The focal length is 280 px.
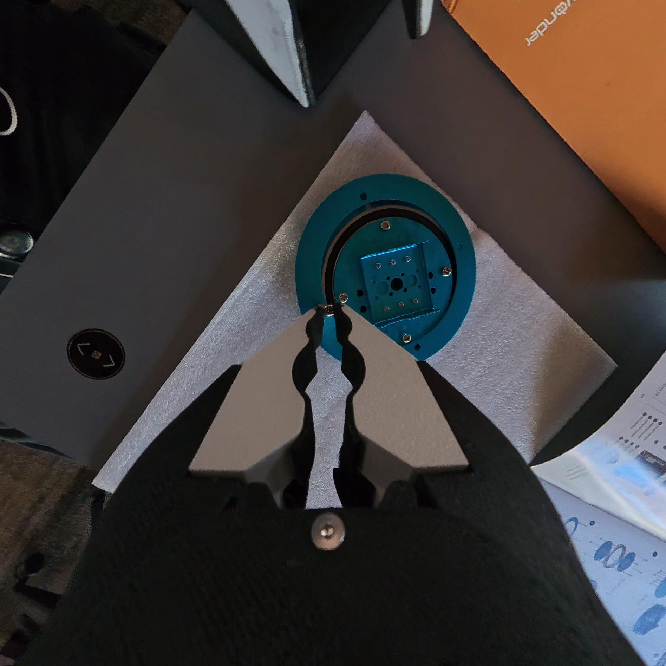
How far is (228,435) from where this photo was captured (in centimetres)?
7.1

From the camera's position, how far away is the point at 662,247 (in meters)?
0.22

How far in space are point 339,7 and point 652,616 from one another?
1.887 feet

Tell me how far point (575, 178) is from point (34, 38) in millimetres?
460

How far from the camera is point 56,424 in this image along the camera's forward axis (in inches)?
7.64

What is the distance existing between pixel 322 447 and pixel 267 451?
16.1 cm

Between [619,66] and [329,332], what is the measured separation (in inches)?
7.88

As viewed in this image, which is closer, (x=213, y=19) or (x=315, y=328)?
(x=315, y=328)

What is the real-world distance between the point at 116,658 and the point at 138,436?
7.71 inches

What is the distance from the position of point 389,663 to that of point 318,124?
224 millimetres

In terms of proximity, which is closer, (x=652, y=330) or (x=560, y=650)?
(x=560, y=650)

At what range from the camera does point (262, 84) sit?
0.17m

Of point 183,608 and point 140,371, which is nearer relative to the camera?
point 183,608

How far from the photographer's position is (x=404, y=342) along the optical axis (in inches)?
7.24

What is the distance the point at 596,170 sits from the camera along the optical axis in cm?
19.9

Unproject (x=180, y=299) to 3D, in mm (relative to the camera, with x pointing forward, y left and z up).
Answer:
(188, 101, 22)

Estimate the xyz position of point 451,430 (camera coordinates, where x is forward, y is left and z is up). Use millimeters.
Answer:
(73, -31, -25)

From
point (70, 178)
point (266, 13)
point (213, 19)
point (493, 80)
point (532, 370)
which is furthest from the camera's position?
point (70, 178)

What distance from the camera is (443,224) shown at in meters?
0.18

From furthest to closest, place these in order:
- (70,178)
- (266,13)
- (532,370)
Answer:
(70,178), (532,370), (266,13)

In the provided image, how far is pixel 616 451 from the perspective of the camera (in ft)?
0.72

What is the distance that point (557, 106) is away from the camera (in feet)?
0.59

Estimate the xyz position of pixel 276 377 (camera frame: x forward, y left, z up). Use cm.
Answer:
(9.0, 1.8, -1.4)
